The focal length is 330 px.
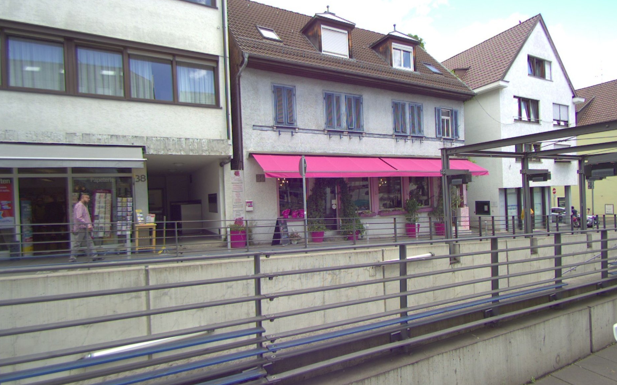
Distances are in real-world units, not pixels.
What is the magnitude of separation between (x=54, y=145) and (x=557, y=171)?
89.9 feet

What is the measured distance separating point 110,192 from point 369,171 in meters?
9.05

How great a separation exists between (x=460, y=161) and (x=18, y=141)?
17438mm

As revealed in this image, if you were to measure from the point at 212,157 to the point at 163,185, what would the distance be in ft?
27.7

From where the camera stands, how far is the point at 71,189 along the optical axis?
9470 mm

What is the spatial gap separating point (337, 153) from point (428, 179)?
19.2 feet

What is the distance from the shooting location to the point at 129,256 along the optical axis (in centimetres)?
899

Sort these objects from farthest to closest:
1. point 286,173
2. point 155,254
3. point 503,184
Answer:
point 503,184 > point 286,173 > point 155,254

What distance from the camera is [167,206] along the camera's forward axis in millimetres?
18396

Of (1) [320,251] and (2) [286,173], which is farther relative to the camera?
(2) [286,173]

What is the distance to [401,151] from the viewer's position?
15730 millimetres

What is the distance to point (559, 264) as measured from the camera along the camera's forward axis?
8.87 m

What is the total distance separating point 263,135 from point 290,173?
2.07m

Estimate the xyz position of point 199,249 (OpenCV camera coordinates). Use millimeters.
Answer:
(-3456, 1745, 10400)

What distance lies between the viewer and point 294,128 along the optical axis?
13.0 m

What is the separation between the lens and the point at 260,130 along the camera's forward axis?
40.6ft

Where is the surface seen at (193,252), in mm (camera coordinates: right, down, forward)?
(-3442, 1728, 9782)

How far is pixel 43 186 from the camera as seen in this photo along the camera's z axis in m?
14.3

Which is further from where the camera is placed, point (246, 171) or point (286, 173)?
point (246, 171)

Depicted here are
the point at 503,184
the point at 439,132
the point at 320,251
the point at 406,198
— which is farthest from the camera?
the point at 503,184

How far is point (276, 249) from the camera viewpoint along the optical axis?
10558 millimetres

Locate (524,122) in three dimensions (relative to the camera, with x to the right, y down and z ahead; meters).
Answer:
(13.64, -4.25, 20.41)

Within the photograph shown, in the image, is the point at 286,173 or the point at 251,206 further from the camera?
the point at 251,206
